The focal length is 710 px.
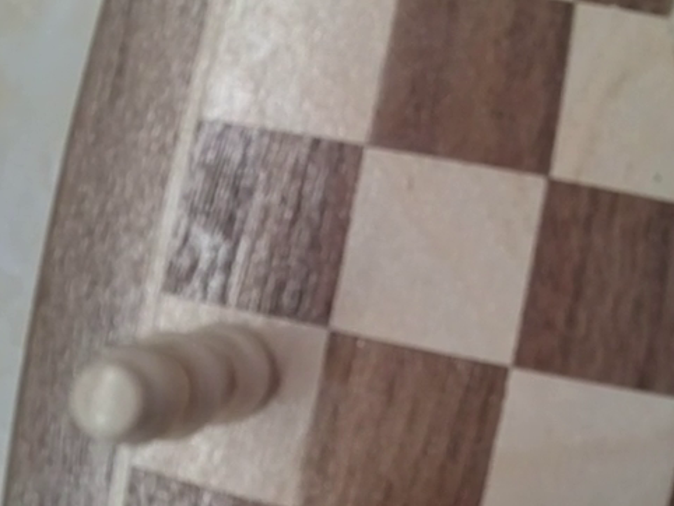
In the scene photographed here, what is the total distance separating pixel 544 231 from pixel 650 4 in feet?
0.140

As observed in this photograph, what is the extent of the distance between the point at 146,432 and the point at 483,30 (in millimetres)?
82

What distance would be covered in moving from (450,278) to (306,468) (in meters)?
0.039

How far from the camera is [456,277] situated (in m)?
0.112

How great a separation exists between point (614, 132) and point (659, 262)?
2.2 cm

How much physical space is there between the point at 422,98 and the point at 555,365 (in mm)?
48

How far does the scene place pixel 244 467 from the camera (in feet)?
0.380

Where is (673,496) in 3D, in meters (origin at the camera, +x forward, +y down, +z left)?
(0.103, 0.039, -0.053)

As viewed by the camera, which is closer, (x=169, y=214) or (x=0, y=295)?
(x=169, y=214)

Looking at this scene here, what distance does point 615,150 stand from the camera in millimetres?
109

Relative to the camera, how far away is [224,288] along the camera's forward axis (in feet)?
0.390

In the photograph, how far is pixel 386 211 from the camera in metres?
0.115

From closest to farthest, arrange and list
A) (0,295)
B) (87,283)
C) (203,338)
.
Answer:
(203,338) → (87,283) → (0,295)

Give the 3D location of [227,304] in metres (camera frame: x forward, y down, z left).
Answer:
(0.119, 0.009, 0.018)

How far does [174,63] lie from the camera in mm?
123

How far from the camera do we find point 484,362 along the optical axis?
0.110 metres

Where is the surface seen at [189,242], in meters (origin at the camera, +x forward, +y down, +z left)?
(0.120, -0.002, 0.025)

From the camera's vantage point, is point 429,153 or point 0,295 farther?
point 0,295

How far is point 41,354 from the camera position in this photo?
124mm

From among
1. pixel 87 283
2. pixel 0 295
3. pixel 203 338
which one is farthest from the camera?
pixel 0 295

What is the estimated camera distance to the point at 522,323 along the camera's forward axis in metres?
0.110

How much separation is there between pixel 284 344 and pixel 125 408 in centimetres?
4.3

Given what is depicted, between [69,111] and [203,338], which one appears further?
[69,111]
